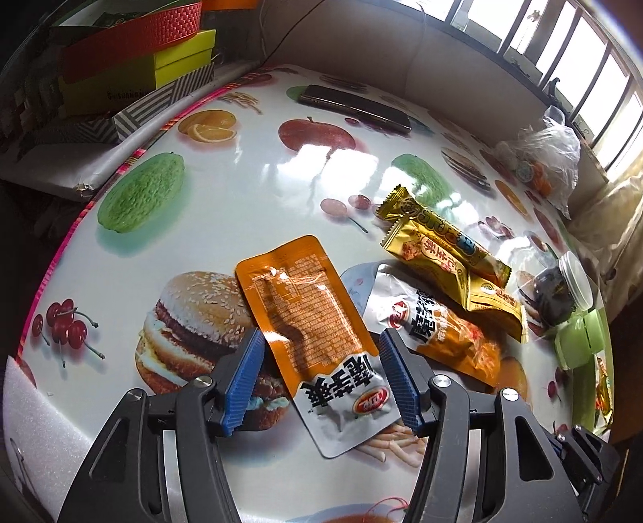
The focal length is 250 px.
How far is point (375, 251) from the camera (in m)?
0.172
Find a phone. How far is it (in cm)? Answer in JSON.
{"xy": [336, 100], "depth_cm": 28.6}
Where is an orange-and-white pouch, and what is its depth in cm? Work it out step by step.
Location: (324, 351)
Endpoints: (277, 364), (363, 324)
Size in the image = sqrt((363 - 277)^2 + (364 - 324)^2) = 95 px
Real size ≈ 5.1 cm
Depth = focal length * real size / size in the image = 250 * 5.1 / 95 = 13.4 cm
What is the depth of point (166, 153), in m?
0.177
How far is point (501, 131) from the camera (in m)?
0.406
